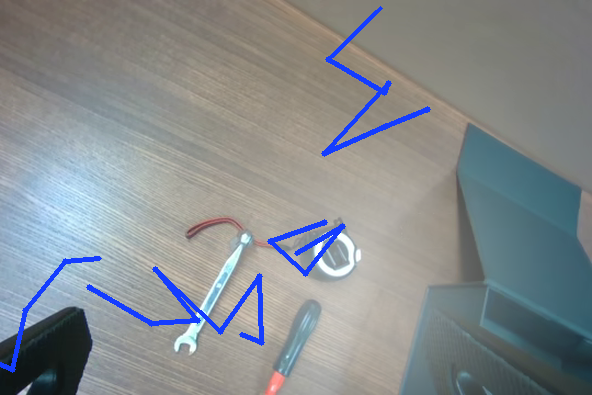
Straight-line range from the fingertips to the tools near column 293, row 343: 27 cm.
